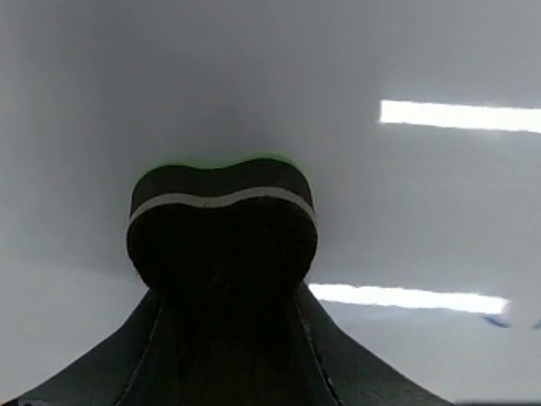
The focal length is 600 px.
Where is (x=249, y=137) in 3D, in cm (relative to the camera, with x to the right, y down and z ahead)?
(-0.6, -1.4, 13.3)

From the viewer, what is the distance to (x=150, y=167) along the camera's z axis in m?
0.139

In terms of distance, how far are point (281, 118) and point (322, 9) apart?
0.024 m

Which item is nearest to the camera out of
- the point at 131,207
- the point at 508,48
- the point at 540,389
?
the point at 508,48

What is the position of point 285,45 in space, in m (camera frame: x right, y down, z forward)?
(0.002, -0.031, 0.122)

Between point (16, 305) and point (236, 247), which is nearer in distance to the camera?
point (236, 247)

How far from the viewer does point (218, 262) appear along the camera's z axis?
0.134m

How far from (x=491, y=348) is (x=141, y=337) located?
9.8 centimetres

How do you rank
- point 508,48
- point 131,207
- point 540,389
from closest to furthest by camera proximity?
point 508,48 < point 131,207 < point 540,389

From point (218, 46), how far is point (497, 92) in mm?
56

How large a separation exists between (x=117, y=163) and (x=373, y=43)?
2.47 inches

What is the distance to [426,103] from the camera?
12.6 cm

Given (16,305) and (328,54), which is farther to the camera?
(16,305)

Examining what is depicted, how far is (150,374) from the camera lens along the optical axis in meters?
0.087

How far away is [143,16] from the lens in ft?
0.396

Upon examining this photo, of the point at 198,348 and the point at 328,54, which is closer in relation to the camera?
the point at 328,54

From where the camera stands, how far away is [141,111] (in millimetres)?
132

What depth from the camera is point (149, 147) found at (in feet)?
0.447

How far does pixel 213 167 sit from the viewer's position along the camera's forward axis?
13.8cm

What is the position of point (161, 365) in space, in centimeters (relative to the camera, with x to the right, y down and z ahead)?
(-1.8, 2.6, 9.4)

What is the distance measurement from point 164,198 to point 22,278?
5.8 cm

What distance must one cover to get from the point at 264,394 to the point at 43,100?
88 mm

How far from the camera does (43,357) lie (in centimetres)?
17.5
